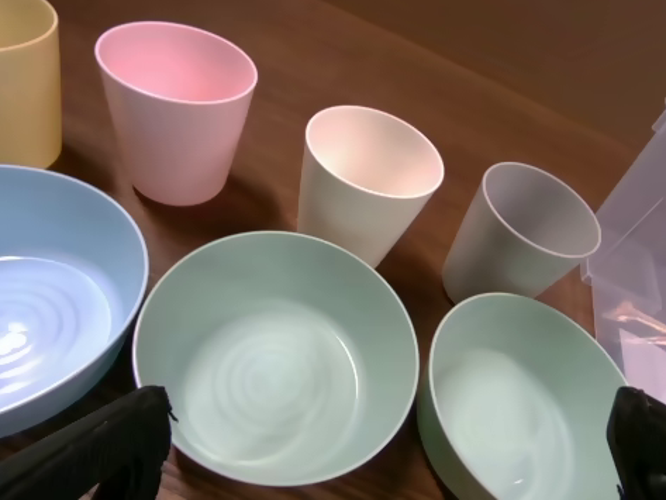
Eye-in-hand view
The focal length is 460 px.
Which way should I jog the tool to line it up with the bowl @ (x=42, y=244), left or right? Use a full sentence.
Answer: In this image, the bowl @ (x=42, y=244) sits on the gripper's left.
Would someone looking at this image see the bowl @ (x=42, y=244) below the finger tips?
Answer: No.
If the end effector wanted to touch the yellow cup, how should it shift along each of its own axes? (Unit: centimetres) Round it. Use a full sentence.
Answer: Relative to the gripper's fingertips, the yellow cup is positioned 19cm to the left, 3cm up and 15cm forward.
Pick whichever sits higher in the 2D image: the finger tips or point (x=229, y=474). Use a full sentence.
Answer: In the 2D image, the finger tips appear higher than point (x=229, y=474).
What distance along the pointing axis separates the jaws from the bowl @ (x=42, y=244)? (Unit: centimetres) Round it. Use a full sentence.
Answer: The along-axis distance from the fingertips to the bowl @ (x=42, y=244) works out to 13cm.
